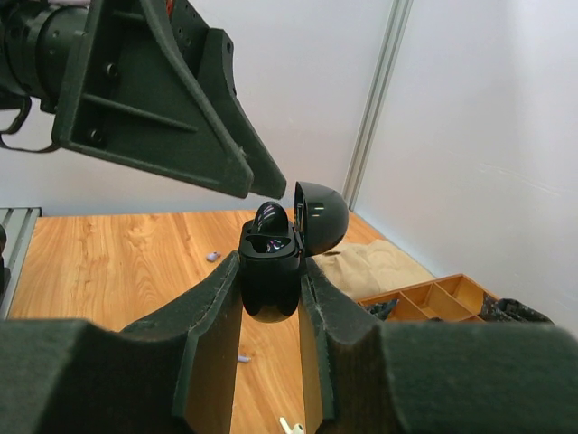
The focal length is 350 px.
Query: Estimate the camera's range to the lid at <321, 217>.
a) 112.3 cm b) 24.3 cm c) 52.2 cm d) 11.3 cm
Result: d) 11.3 cm
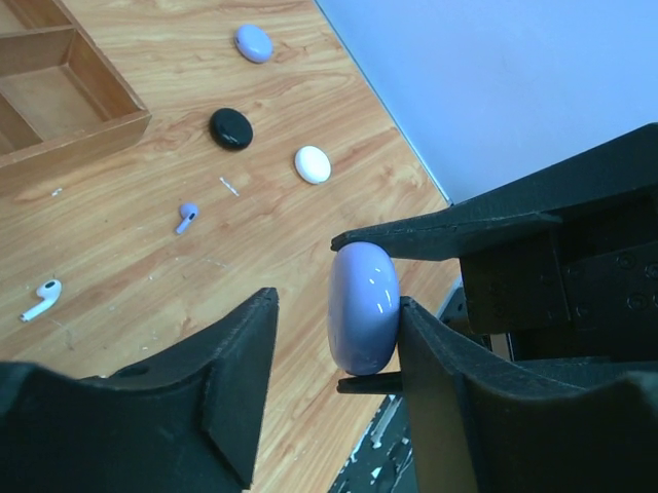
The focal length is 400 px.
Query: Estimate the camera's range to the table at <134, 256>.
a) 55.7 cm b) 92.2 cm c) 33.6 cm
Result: c) 33.6 cm
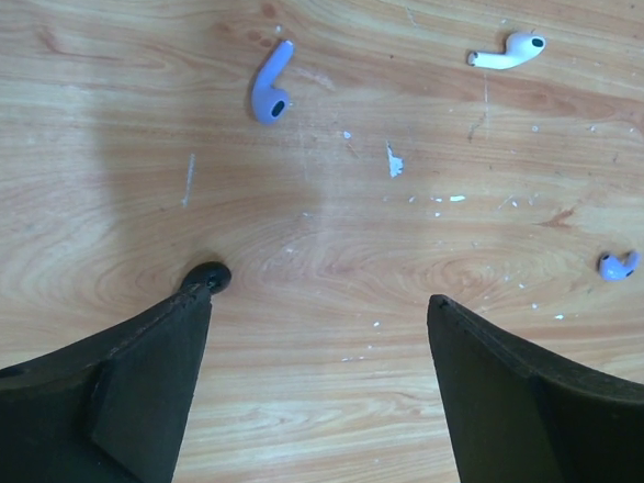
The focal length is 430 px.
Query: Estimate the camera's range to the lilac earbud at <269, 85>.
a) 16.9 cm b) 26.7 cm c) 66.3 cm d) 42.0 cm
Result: a) 16.9 cm
